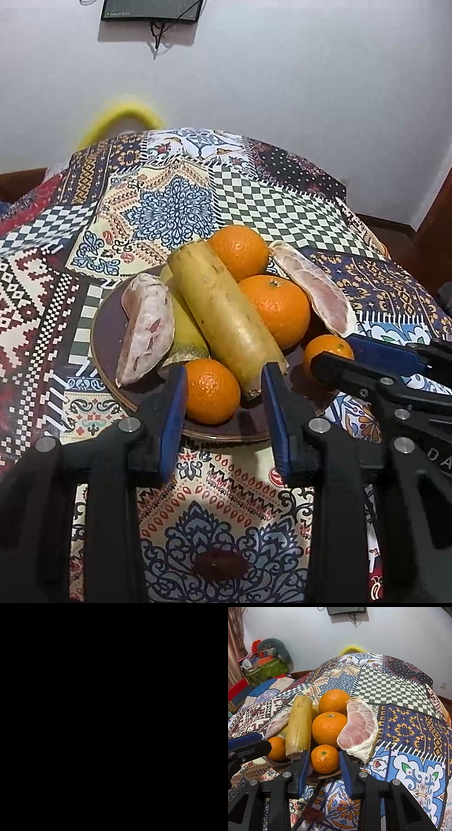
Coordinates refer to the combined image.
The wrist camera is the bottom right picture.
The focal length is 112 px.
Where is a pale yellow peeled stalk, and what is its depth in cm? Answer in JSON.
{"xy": [299, 722], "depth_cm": 15.7}
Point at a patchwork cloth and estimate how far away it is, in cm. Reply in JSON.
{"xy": [417, 733], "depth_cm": 15.3}
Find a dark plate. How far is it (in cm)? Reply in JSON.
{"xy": [278, 766], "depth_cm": 14.8}
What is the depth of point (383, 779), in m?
0.12
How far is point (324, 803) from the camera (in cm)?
12.0
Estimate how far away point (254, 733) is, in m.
0.14
